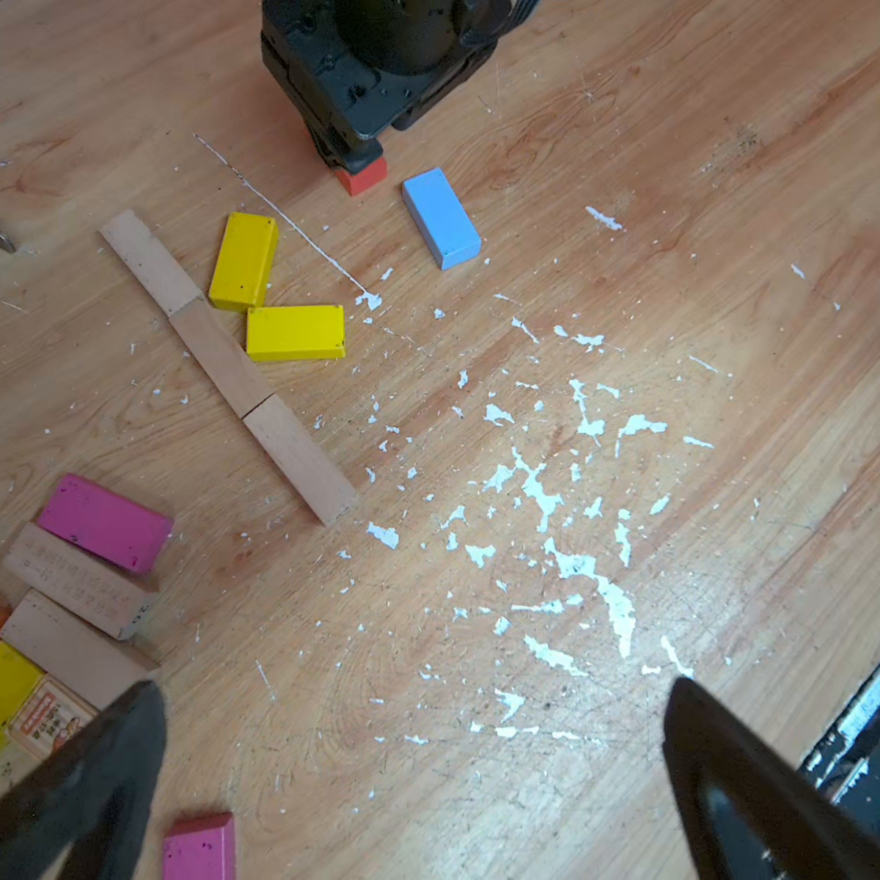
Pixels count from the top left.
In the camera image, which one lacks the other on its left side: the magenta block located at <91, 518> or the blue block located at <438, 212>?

The magenta block.

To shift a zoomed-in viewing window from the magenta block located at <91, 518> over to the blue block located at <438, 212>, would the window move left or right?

Right.

